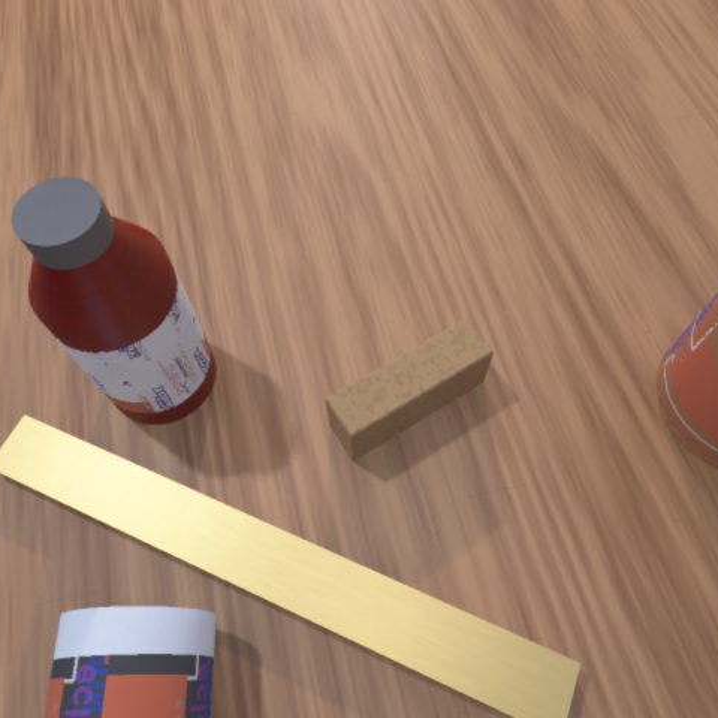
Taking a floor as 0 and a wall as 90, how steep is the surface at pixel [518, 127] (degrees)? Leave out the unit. 0
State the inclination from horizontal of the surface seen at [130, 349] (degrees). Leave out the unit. 90
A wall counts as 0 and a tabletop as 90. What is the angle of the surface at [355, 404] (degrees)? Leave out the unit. 90
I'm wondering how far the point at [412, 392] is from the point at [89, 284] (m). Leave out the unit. 0.14
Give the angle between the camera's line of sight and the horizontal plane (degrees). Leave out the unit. 62
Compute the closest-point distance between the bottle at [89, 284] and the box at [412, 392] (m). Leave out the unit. 0.06
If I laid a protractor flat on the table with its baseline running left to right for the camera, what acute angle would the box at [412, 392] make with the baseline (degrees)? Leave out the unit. 32
